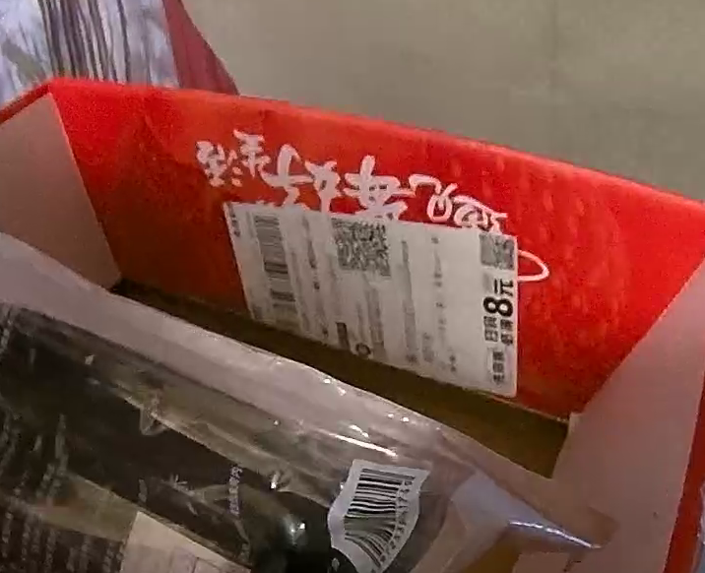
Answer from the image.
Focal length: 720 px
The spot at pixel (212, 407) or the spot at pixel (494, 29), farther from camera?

the spot at pixel (494, 29)

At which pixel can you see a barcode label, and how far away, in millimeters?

(378, 514), 129 mm

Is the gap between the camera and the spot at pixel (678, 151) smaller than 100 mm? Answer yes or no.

no

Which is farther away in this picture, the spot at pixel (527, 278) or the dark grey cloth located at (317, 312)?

not in this picture

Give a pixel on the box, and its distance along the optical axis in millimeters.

(639, 242), 234 mm

